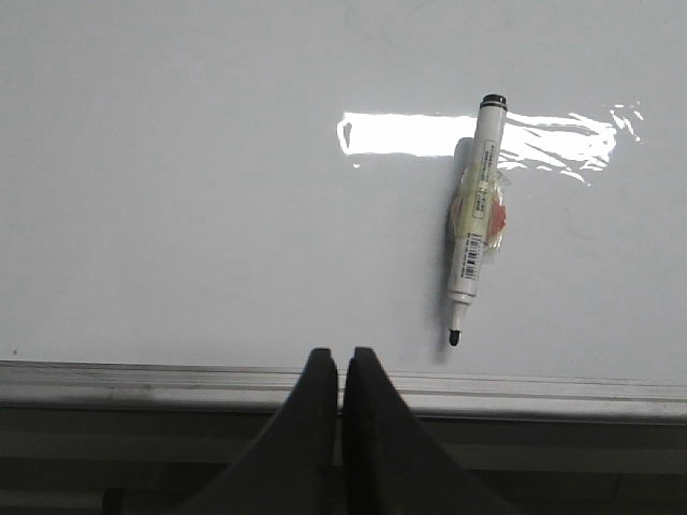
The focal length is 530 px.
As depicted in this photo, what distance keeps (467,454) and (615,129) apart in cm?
21.2

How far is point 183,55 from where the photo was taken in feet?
1.04

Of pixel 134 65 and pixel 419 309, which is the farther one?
pixel 134 65

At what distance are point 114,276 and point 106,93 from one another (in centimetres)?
10.8

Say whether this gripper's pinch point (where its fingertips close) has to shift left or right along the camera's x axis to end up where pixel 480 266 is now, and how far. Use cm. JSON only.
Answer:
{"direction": "right", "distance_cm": 7.1}

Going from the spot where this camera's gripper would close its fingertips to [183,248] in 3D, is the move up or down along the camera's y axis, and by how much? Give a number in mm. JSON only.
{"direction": "up", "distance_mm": 26}

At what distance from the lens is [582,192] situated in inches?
12.35

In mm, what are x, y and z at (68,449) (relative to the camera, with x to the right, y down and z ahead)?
(-135, 104, 261)

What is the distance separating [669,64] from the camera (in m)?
0.34

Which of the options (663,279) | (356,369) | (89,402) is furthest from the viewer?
(663,279)

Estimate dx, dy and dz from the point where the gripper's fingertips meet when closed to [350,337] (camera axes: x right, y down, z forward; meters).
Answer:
(0.004, 0.021, 0.163)

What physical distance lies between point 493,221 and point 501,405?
0.316 feet

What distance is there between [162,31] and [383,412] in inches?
11.94

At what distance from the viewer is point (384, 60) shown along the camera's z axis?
32.8cm

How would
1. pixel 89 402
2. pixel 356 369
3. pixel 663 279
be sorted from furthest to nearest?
pixel 663 279 > pixel 89 402 > pixel 356 369

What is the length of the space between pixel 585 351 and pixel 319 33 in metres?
0.24

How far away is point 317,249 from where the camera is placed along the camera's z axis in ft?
0.95

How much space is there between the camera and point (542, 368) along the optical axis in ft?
0.93

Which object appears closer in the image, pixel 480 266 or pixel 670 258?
pixel 480 266

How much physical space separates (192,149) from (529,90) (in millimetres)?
207

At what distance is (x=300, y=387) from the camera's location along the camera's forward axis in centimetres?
9.3

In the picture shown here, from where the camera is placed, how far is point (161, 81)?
1.024 ft

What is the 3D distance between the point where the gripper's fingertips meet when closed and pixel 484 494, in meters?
0.05

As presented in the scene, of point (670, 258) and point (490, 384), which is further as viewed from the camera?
point (670, 258)

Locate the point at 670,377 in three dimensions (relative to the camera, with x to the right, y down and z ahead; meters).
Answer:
(0.177, 0.076, 0.290)

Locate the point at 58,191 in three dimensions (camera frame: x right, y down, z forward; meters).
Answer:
(-0.154, -0.024, 0.289)

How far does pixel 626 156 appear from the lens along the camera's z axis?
32.3cm
